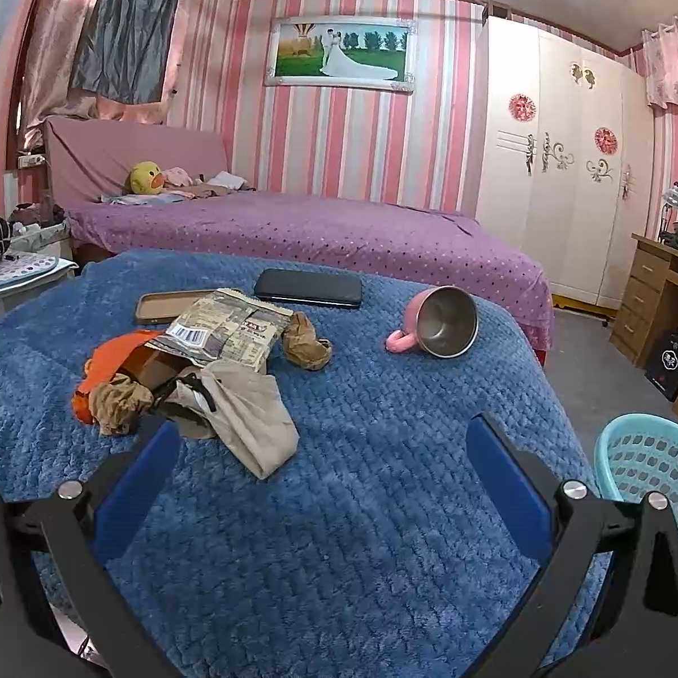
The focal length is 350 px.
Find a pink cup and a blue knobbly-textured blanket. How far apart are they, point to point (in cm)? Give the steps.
Pink cup: pixel (438, 321), depth: about 39.0 cm
Blue knobbly-textured blanket: pixel (349, 508), depth: about 19.3 cm
Offset in the image plane: about 16.4 cm
Depth offset = 39.0 - 19.3 = 19.7 cm
Distance = sqrt(offset in the image plane^2 + depth offset^2) = sqrt(16.4^2 + 19.7^2) = 25.6 cm
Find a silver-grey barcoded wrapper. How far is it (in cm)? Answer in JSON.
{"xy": [228, 332], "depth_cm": 29.7}
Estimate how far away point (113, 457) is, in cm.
7.7
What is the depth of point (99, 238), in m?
1.288
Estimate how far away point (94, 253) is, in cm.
133.2
